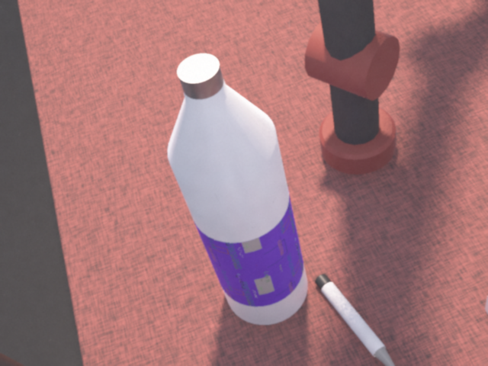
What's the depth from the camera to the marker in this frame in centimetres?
63.5
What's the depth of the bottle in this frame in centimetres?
49.6
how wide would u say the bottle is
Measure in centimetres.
8.4
